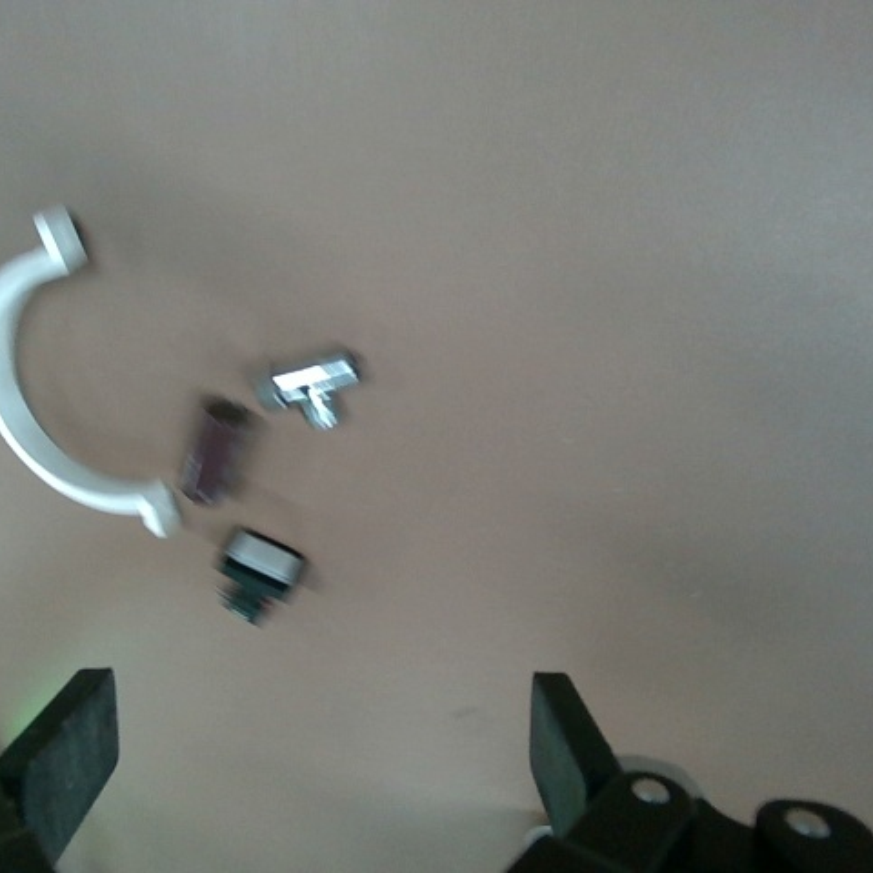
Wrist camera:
fingertip-to-white curved clamp near [8, 290] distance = 0.35 m
